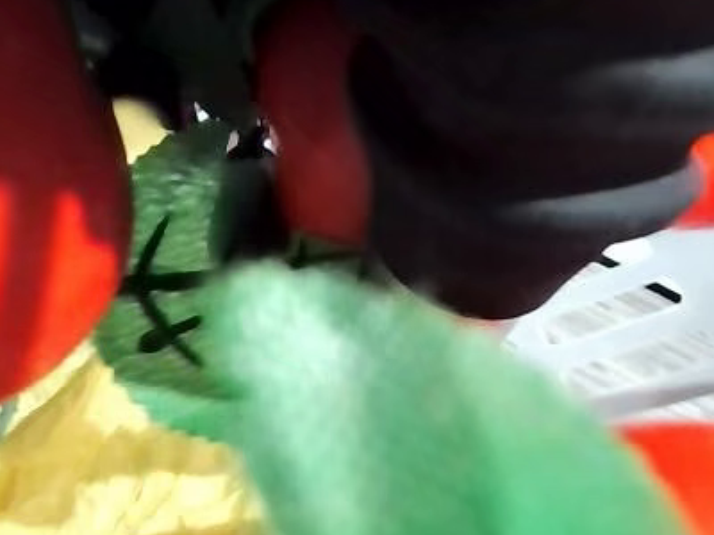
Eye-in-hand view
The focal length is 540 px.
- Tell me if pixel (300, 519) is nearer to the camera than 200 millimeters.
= Yes.
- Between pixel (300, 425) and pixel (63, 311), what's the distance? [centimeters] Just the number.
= 4.0
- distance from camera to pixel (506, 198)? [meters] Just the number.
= 0.066
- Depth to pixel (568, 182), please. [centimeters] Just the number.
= 6.4
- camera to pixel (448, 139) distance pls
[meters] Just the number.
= 0.062
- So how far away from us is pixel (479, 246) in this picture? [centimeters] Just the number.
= 7.2
